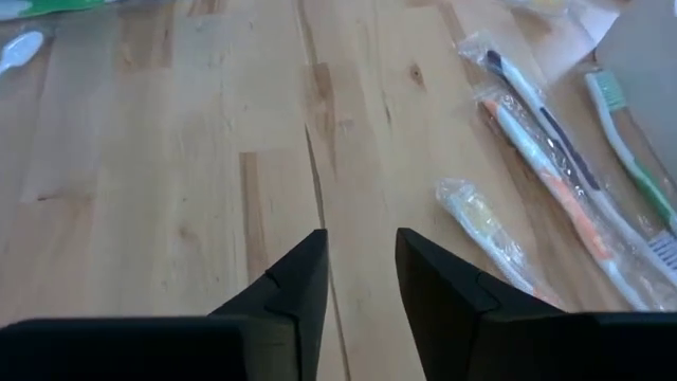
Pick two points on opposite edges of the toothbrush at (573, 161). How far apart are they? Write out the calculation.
True size: about 16.6 cm
Endpoints: (489, 50), (651, 263)
Size in the image = sqrt((651 - 489)^2 + (263 - 50)^2) = 268 px
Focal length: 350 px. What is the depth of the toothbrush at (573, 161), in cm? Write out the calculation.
Distance = focal length * true size / size in the image = 350 * 16.6 / 268 = 21.7 cm
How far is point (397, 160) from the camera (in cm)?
21.5
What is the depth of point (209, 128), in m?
0.224
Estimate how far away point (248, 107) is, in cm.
23.0
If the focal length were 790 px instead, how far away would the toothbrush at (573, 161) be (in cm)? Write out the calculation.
Distance = focal length * true size / size in the image = 790 * 16.6 / 268 = 48.9 cm
